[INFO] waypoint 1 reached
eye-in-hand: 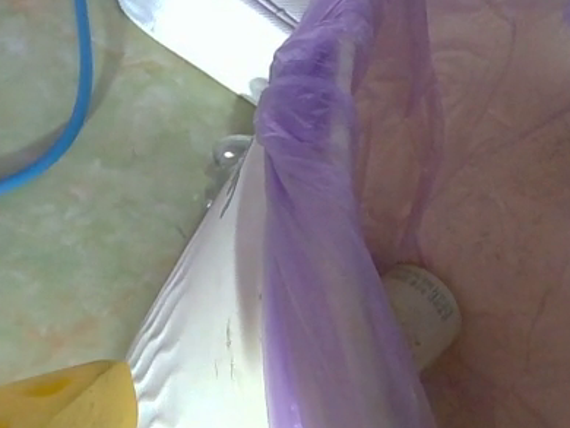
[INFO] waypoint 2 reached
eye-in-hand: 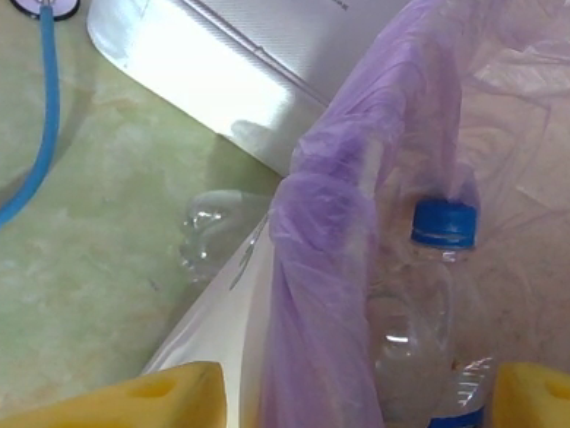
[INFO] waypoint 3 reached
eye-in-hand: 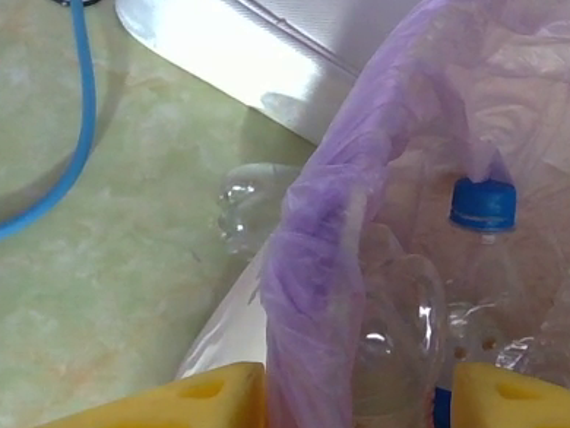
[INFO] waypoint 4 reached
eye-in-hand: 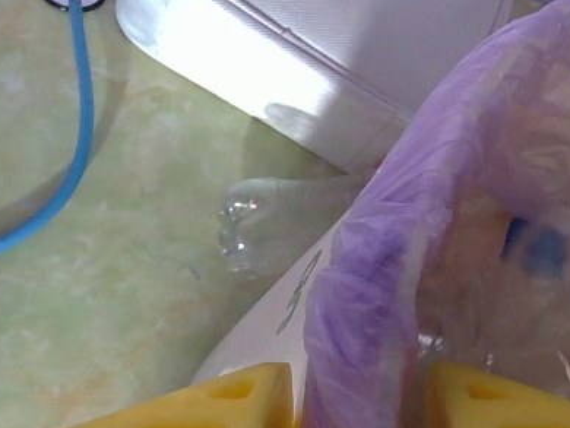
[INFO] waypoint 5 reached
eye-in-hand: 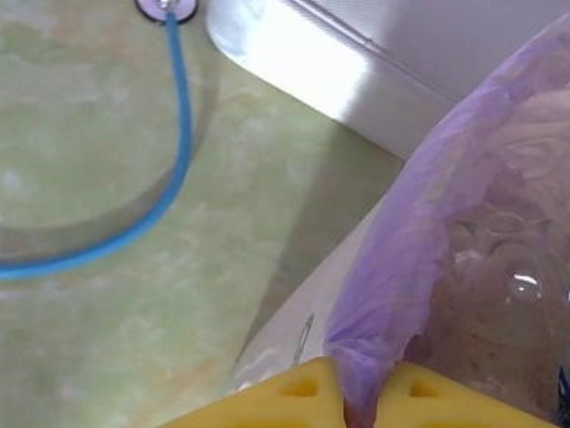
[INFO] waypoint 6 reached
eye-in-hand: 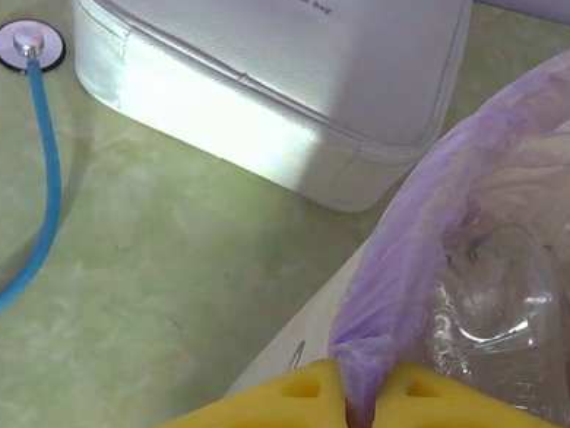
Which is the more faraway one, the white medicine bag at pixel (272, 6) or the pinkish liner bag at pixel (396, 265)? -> white medicine bag
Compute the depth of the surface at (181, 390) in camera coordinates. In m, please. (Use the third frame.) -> 0.083
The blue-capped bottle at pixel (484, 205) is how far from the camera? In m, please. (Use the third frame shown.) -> 0.264
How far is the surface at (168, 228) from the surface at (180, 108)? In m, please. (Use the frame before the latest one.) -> 0.084
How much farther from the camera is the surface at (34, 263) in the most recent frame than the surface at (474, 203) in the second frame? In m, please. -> 0.088
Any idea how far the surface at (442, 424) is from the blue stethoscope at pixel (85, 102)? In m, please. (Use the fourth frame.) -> 0.350
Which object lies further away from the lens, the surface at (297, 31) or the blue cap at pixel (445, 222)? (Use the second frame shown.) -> surface at (297, 31)
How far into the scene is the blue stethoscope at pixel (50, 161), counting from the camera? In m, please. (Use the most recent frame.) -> 0.386
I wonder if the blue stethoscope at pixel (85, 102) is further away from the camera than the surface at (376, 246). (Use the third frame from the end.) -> Yes.
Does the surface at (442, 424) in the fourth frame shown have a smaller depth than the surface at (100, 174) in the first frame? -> Yes.
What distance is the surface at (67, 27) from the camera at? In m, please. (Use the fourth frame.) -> 0.400
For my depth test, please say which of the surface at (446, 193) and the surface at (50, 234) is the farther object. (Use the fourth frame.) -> surface at (50, 234)
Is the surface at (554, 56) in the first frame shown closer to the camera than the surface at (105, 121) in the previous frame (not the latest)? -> Yes.
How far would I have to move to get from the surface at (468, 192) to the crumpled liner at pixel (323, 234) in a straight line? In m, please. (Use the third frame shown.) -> 0.200
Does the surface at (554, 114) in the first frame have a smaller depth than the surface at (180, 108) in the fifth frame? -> Yes.
